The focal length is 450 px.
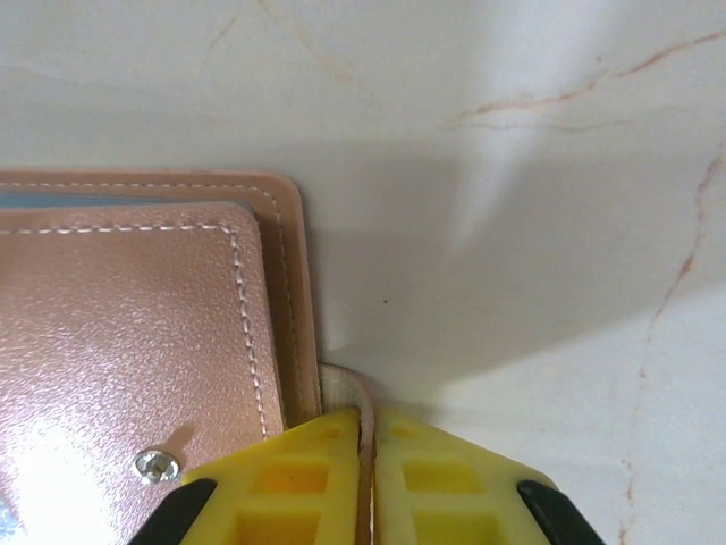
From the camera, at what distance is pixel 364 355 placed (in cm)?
9.1

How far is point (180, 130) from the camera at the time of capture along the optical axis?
0.242ft

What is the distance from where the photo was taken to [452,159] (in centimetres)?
7.0

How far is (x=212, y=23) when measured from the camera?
0.215ft

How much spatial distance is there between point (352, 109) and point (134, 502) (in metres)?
0.090

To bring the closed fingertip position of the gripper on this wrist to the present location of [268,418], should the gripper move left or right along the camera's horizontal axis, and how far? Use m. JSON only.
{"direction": "left", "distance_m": 0.018}

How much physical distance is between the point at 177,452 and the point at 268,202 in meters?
0.051

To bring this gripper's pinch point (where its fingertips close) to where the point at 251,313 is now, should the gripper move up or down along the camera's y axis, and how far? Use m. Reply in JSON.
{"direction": "up", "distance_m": 0.027}

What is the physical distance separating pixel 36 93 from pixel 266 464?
72mm

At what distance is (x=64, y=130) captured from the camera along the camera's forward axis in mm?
76

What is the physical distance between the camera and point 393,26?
0.206ft

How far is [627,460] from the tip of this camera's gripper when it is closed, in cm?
5.6

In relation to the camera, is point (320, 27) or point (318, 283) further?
point (318, 283)

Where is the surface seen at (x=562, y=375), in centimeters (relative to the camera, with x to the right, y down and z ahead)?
(3.9, 2.0, 8.7)

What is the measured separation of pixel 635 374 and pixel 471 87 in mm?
62

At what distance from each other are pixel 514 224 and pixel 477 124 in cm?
1.8

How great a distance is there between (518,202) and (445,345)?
0.031 m

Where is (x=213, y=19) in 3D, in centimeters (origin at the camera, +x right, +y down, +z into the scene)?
(-2.2, -3.7, 6.5)

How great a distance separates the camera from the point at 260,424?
82 mm

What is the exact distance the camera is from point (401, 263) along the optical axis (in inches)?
3.15

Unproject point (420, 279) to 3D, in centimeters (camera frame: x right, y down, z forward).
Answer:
(1.1, 0.1, 8.1)

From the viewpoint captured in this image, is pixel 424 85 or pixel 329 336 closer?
pixel 424 85

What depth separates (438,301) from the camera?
8.3cm

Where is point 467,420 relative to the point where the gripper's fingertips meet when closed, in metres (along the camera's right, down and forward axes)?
(0.022, -0.002, 0.001)

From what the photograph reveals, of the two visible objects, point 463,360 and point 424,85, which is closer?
point 424,85
